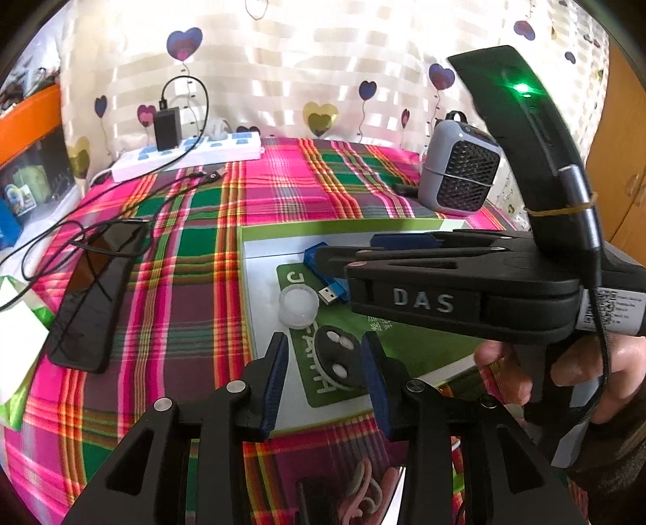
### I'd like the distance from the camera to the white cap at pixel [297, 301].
162 millimetres

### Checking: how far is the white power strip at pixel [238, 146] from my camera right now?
322 millimetres

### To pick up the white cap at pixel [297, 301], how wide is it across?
26 millimetres

